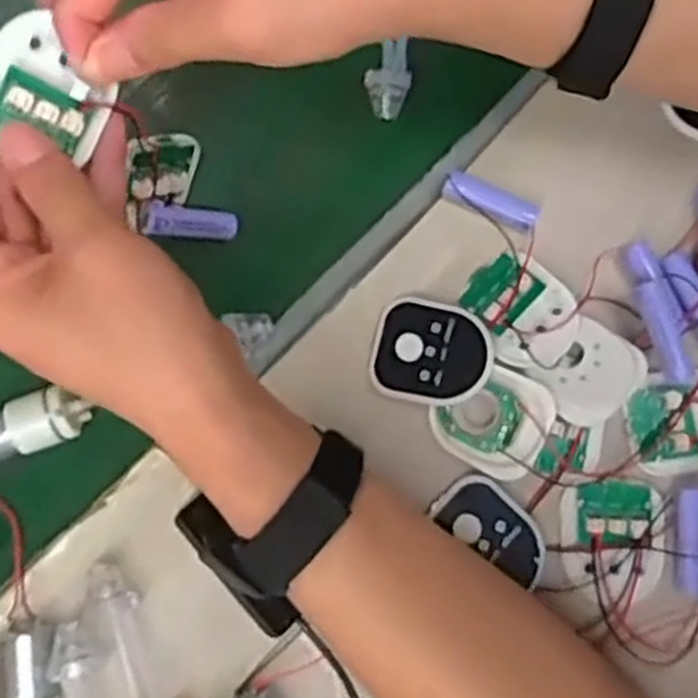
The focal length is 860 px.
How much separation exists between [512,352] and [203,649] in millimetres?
205

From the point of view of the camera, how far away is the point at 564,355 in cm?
41.9

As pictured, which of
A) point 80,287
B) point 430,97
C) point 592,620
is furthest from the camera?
point 430,97

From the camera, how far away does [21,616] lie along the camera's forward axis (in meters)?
0.398

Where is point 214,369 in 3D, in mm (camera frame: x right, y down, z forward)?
(-49, 7, 316)

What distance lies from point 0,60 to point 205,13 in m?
0.082

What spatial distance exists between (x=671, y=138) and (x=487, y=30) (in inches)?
6.19

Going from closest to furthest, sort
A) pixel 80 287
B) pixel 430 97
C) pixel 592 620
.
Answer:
pixel 80 287 < pixel 592 620 < pixel 430 97

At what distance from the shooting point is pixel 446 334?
1.363ft

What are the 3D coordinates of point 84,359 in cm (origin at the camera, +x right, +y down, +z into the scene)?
(-9.4, 0.3, 31.1)

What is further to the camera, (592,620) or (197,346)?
(592,620)

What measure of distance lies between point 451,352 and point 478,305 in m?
0.028

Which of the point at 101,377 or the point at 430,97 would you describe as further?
the point at 430,97

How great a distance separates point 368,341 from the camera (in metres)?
0.434

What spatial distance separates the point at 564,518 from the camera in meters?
0.416

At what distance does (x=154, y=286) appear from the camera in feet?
1.016

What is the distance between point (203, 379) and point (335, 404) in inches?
4.91

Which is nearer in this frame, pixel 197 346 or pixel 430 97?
pixel 197 346

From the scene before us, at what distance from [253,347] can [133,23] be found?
166 millimetres

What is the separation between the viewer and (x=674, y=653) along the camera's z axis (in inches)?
15.99

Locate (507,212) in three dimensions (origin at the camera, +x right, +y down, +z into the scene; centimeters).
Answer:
(7.9, -6.8, 43.0)

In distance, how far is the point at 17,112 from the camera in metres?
0.322

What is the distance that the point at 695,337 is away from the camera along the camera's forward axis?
1.415ft
